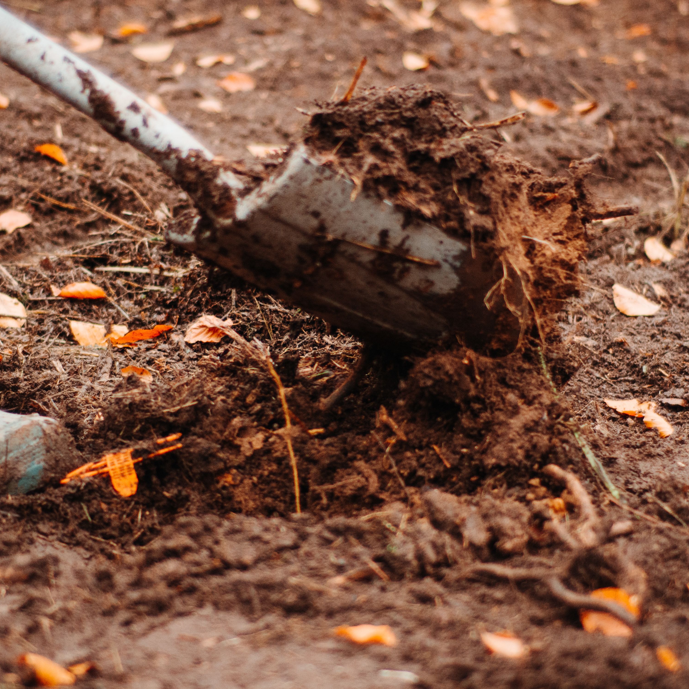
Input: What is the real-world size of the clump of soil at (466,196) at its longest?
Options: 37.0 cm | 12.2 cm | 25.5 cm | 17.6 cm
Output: 25.5 cm
